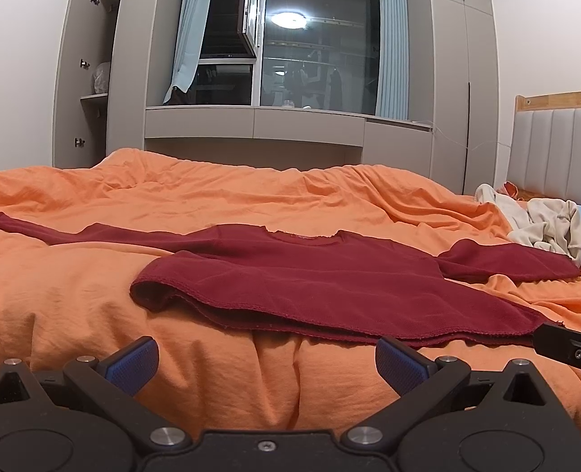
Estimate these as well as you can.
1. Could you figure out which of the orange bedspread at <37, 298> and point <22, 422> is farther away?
The orange bedspread at <37, 298> is further away.
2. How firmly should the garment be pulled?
Gently
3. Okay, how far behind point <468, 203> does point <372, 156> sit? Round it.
The gap is 102 cm.
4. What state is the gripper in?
The gripper is open.
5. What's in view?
Maroon top, orange bedspread, cream blanket, window, blue curtains, grey cabinets, gripper
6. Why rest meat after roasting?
Resting helps the meat keep its juices when it's cut.
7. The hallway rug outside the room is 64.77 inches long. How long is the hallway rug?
The hallway rug is 64.77 inches long.
